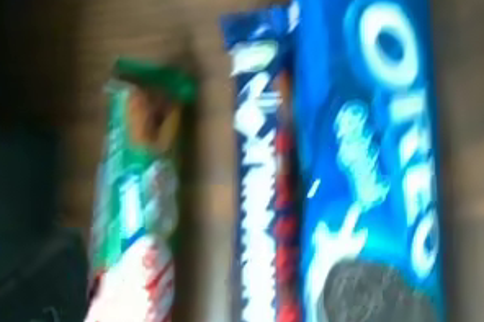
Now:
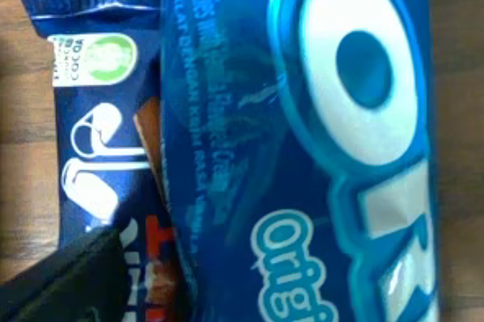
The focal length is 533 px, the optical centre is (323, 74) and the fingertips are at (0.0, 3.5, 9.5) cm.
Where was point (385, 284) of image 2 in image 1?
[402, 141]
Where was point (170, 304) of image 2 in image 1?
[289, 175]
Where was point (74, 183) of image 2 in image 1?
[241, 117]
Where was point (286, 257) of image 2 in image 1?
[355, 125]
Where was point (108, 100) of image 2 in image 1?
[261, 73]
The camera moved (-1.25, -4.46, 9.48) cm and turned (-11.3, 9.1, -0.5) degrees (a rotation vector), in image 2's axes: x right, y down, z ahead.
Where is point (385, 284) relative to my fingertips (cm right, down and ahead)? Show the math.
In image 1: (402, 141)
Lens distortion: small
Without the rotation = (402, 141) rotated by (11.3, -9.1, 0.5) degrees = (316, 35)
Parallax in y = 35 - 284 = -249 px
Pixels from centre = 35 - 74 = -39 px
Depth = (focal length * move down - pixels from centre * move ahead) / parallax = (533 * (-4.46) - (-39) * 9.48) / (-249) = (-2377.18 - (-369.72)) / (-249) = -2007.46 / (-249) = 8.1 cm
Right of the camera = (x - centre x) * depth / focal length = (385 - 323) * 8.1 / 533 = 0.9 cm
Down from the camera = (y - centre y) * depth / focal length = (284 - 74) * 8.1 / 533 = 3.2 cm
Offset = (right, down, depth) - fingertips = (0.9, 3.2, 8.1) - (0.0, 3.5, 9.5) = (0.9, -0.3, -1.4) cm
Between the fingers? yes
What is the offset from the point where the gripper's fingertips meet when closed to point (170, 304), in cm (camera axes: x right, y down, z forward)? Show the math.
In image 1: (289, 175)
Lens distortion: small
Without the rotation = (289, 175) rotated by (11.3, -9.1, 0.5) degrees = (203, 69)
Parallax in y = 69 - 304 = -235 px
Pixels from centre = 69 - 74 = -5 px
Depth = (focal length * move down - pixels from centre * move ahead) / parallax = (533 * (-4.46) - (-5) * 9.48) / (-235) = (-2377.18 - (-47.4)) / (-235) = -2329.78 / (-235) = 9.9 cm
Right of the camera = (x - centre x) * depth / focal length = (170 - 323) * 9.9 / 533 = -2.8 cm
Down from the camera = (y - centre y) * depth / focal length = (304 - 74) * 9.9 / 533 = 4.3 cm
Offset = (right, down, depth) - fingertips = (-2.8, 4.3, 9.9) - (0.0, 3.5, 9.5) = (-2.8, 0.8, 0.4) cm
Between the fingers? maybe
